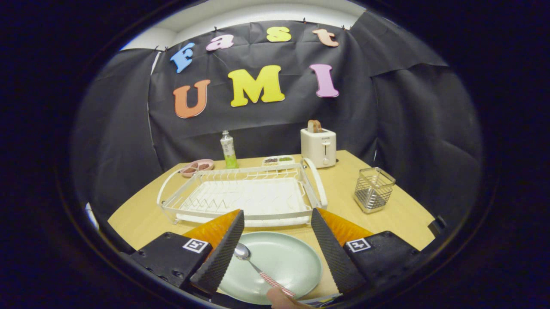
Input: distance from camera to the point at (258, 55)?
Options: 1099 millimeters | 685 millimeters
Output: 685 millimeters
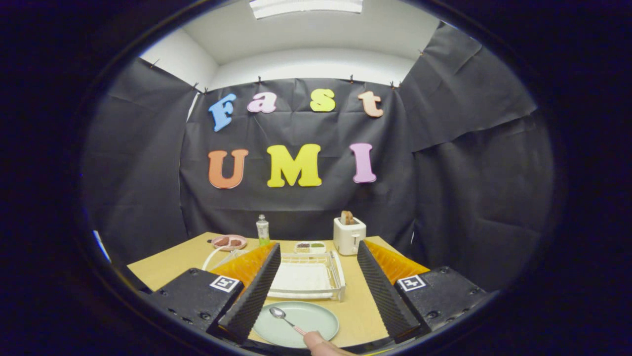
Input: distance from camera to the point at (300, 114)?
Options: 1727 millimeters | 1043 millimeters | 380 millimeters | 629 millimeters
Output: 1043 millimeters
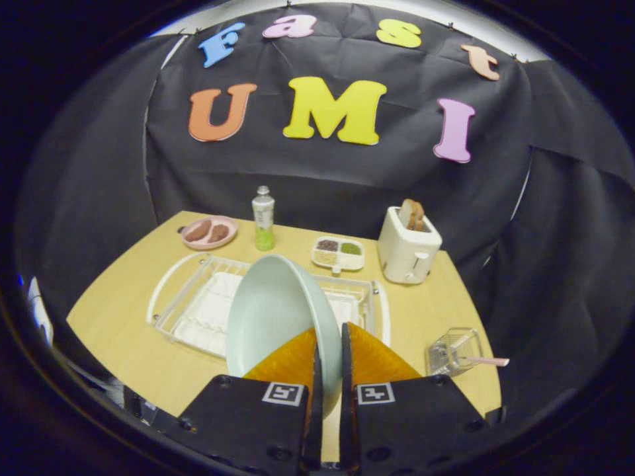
Input: distance from camera to the point at (259, 235)?
Options: 1032 millimeters | 1656 millimeters | 643 millimeters
Output: 643 millimeters
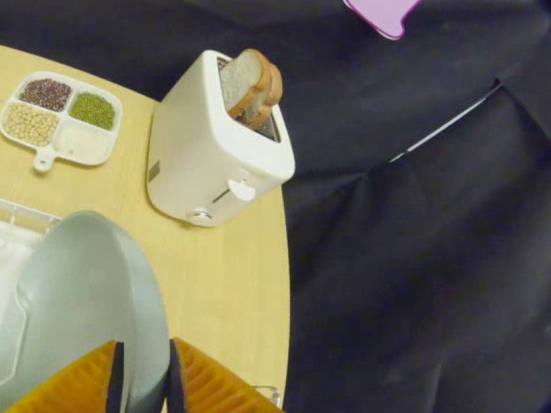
Input: distance from camera to the point at (295, 273)?
Options: 950 millimeters | 1983 millimeters | 4138 millimeters | 8637 millimeters
Output: 950 millimeters
